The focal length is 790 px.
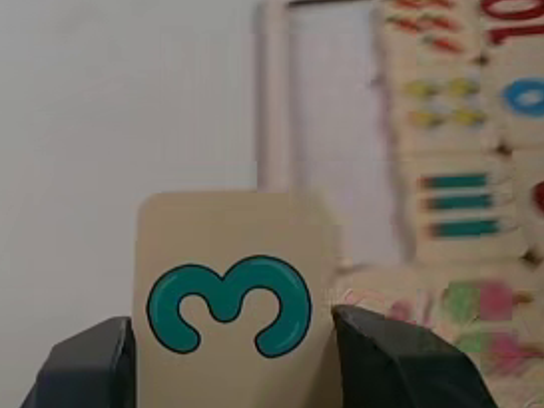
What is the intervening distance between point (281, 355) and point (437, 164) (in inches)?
5.38

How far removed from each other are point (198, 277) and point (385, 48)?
171 millimetres

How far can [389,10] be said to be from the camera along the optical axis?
0.871 feet

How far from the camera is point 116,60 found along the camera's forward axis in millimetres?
270

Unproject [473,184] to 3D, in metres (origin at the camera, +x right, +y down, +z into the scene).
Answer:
(0.053, -0.005, 0.218)

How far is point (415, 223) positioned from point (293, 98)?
6.2 cm

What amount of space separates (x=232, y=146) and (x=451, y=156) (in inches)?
2.48

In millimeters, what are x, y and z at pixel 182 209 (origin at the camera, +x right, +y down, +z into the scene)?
(-12, 1, 106)

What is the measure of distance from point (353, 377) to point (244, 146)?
0.503ft

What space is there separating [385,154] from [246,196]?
0.129m

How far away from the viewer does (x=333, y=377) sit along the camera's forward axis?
3.80 inches

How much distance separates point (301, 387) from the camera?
0.096 m

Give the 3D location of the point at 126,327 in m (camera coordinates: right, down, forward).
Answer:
(-0.018, 0.015, 0.096)

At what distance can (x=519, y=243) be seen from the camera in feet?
0.671

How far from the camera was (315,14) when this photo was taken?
27.5cm

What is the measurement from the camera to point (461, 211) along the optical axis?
21.3 cm

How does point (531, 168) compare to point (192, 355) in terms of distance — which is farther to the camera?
point (531, 168)

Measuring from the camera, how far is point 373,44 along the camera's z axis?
0.261m

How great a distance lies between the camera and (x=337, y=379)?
0.097m
